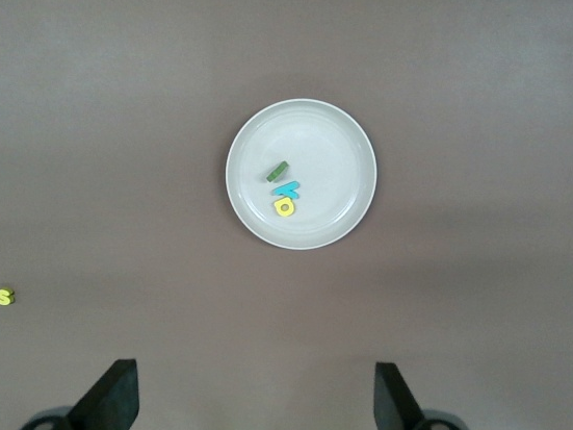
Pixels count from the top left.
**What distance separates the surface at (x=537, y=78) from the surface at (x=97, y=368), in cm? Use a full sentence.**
Taking depth into account, the surface at (x=537, y=78) and the surface at (x=97, y=368) are 75.8 centimetres apart.

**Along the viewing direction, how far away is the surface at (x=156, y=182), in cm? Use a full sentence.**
Measured from the camera, the surface at (x=156, y=182) is 55.4 centimetres away.

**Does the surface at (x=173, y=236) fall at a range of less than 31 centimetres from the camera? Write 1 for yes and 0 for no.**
0

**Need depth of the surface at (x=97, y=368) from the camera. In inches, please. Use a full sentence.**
In this image, the depth of the surface at (x=97, y=368) is roughly 24.5 inches.

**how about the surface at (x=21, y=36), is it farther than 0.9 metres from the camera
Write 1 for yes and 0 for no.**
0

